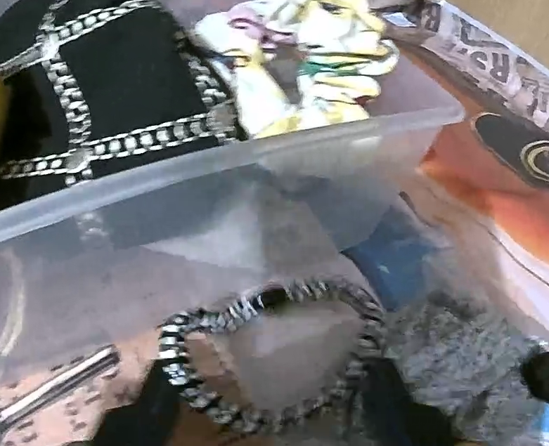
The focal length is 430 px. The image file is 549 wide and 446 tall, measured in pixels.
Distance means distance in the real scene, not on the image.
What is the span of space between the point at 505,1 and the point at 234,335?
0.371 meters

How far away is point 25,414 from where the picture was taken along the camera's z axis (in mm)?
109

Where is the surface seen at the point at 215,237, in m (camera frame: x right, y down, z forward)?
(-0.016, 0.004, 0.114)

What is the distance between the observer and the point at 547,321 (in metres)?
0.163

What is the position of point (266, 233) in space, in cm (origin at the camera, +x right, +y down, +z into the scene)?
(-0.3, 0.3, 12.9)

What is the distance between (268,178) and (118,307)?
0.187ft

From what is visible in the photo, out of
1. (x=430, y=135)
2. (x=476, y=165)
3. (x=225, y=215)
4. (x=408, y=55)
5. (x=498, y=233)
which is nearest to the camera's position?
(x=225, y=215)

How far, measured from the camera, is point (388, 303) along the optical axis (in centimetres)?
15.8

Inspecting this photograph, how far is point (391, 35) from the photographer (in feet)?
1.159

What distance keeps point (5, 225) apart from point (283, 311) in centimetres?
10.1

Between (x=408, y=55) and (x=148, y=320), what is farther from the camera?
(x=408, y=55)

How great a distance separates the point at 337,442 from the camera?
0.393ft

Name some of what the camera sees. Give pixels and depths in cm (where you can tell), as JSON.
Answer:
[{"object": "clear plastic bin", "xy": [106, 257]}, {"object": "black chain-patterned cloth", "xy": [113, 81]}, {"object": "grey fuzzy cloth", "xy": [457, 348], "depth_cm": 13.4}, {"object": "floral cloth", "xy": [317, 39], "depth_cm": 14.3}]

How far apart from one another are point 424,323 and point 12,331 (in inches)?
5.17

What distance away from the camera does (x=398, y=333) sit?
0.143m

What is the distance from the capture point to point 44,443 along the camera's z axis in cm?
10.5

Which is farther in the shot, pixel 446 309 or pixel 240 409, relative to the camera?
pixel 446 309

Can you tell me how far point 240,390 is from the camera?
12.7cm
